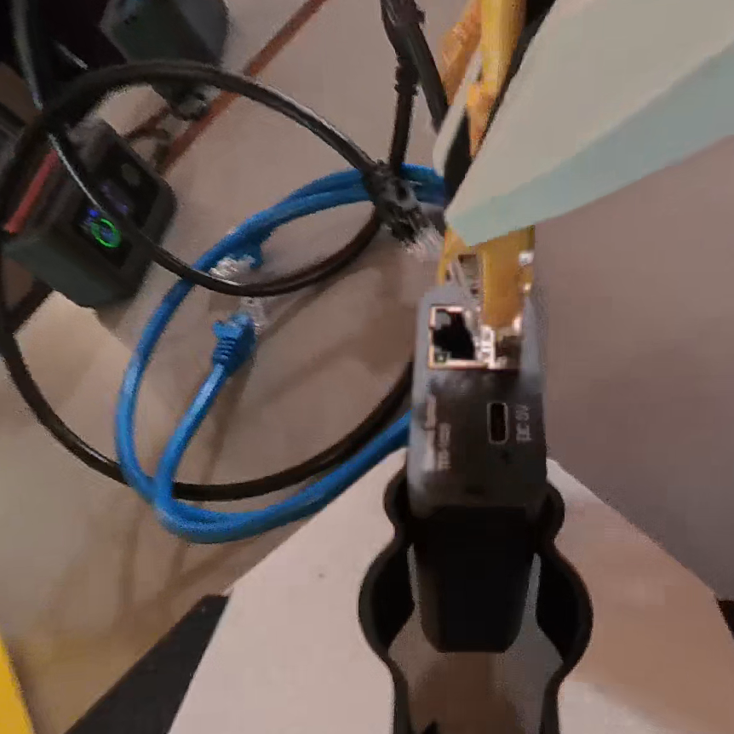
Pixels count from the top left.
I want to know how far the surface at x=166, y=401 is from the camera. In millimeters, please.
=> 325
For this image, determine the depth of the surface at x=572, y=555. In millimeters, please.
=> 95
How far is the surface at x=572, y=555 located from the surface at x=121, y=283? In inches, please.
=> 13.3
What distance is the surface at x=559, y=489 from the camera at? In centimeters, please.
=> 11.4
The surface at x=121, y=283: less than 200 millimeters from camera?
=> nope
